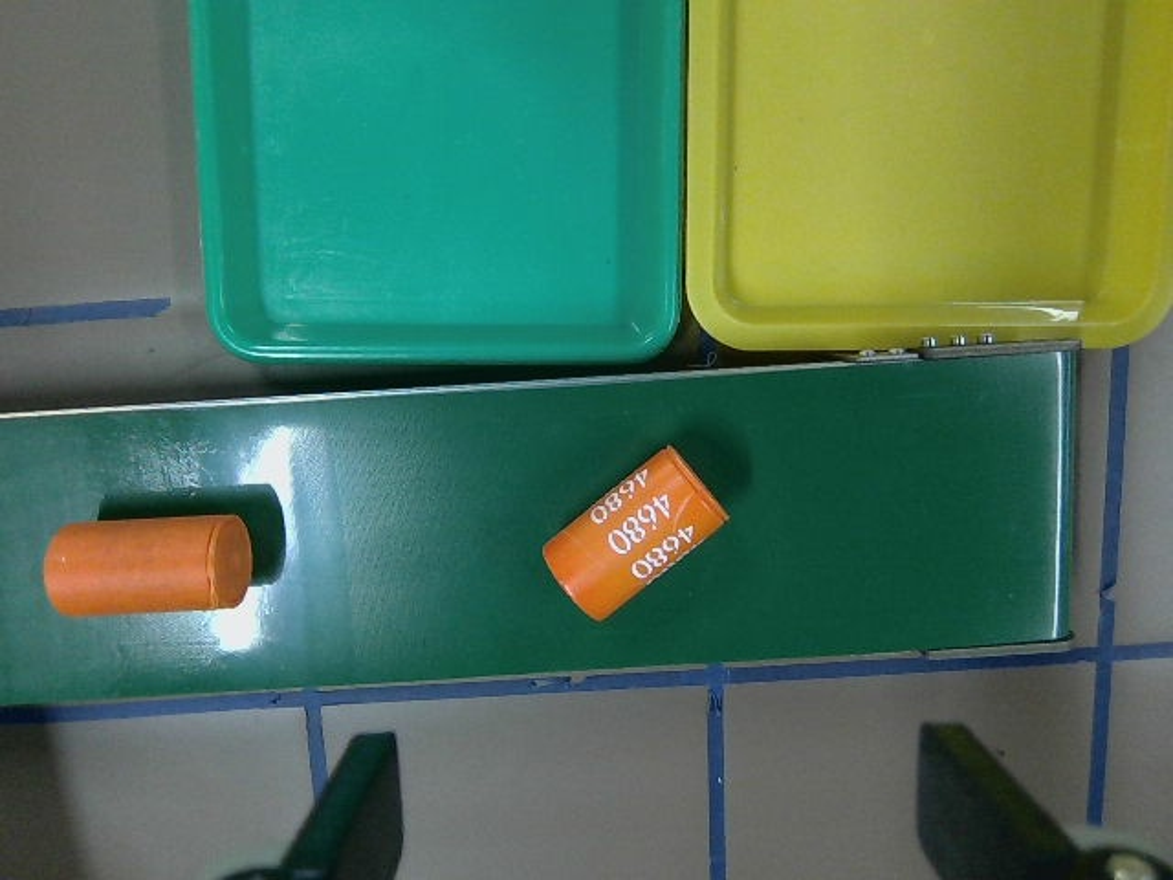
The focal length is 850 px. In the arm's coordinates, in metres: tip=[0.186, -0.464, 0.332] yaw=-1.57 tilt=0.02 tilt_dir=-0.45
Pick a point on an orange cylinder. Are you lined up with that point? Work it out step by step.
Orange cylinder: at (662, 512)
Where the gripper would land: (613, 513)
Gap right in the image ~ 0.023 m
Gap up in the image ~ 0.000 m
Image right, in the arm's axes = (cos(yaw), sin(yaw)) = (cos(-1.57), sin(-1.57)) = (0.001, -1.000)
Image up, in the arm's axes = (-sin(yaw), cos(yaw)) = (1.000, 0.001)
Move = gap right * image right + gap up * image up = 0.023 * (0.001, -1.000) + 0.000 * (1.000, 0.001) = (0.000, -0.023) m
New position = tip + move = (0.186, -0.464) + (0.000, -0.023) = (0.186, -0.487) m
Length of the move = sqrt(0.000**2 + (-0.023)**2) = 0.023 m
Lined up (within 0.02 m)? 0.023 >= 0.02, so no
